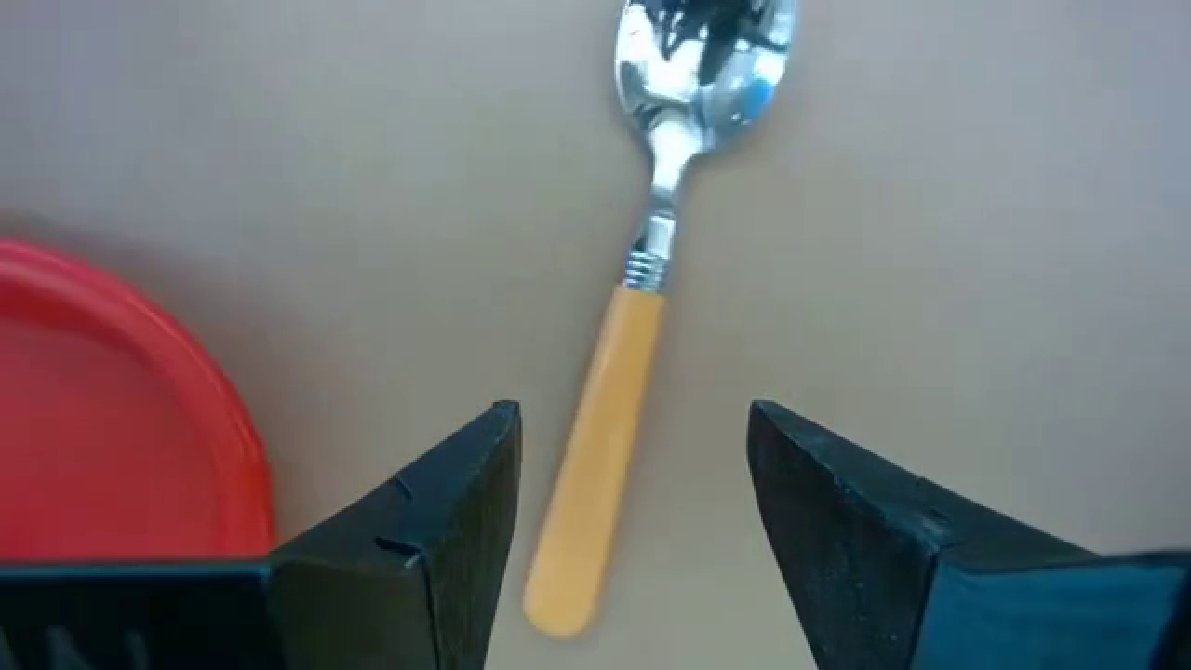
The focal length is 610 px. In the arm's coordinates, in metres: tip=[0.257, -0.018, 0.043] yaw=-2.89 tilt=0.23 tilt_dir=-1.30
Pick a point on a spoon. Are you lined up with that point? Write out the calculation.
Spoon: pixel (641, 280)
Spot straight below the gripper: (627, 355)
Error right in the image ≈ 0.005 m
Error up in the image ≈ 0.026 m
Image right, in the arm's axes = (cos(yaw), sin(yaw)) = (cos(-2.89), sin(-2.89)) = (-0.969, -0.249)
Image up, in the arm's axes = (-sin(yaw), cos(yaw)) = (0.249, -0.969)
Move = error right × image right + error up × image up = 0.005 × (-0.969, -0.249) + 0.026 × (0.249, -0.969) = (0.002, -0.026) m
Target = tip + move = (0.257, -0.018) + (0.002, -0.026) = (0.259, -0.044) m
Distance to move = √(0.002² + (-0.026)²) = 0.026 m
Lined up (within 0.02 m)? 0.026 ≥ 0.02, so no
